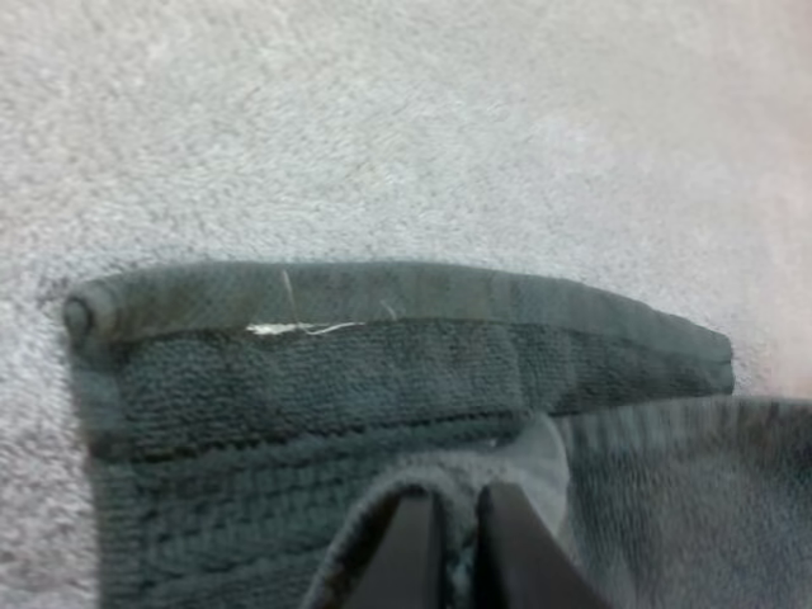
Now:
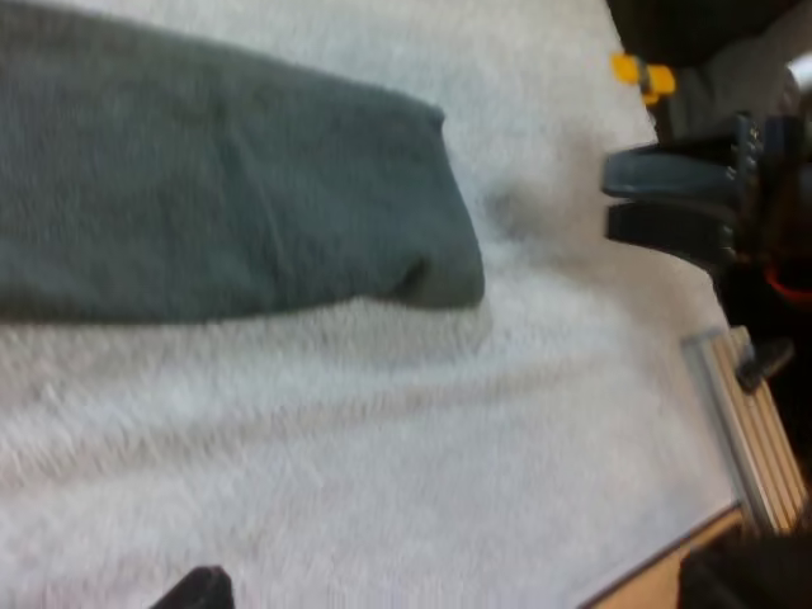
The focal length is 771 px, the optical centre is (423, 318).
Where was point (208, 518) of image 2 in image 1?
out of view
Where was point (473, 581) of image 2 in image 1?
out of view
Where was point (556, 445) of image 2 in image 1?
out of view
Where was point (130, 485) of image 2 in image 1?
out of view
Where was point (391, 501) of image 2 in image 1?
out of view
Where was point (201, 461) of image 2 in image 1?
out of view
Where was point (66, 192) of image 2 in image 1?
out of view
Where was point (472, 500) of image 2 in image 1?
out of view
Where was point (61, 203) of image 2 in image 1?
out of view
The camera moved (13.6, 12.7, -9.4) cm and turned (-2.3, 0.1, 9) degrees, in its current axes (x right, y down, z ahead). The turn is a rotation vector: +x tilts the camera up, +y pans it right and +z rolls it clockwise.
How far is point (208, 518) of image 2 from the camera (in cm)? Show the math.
Match in image 1: out of view, so can't triangulate
Depth ≈ 27.9 cm
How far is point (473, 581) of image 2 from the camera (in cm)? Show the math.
Match in image 1: out of view, so can't triangulate
Depth ≈ 34.7 cm
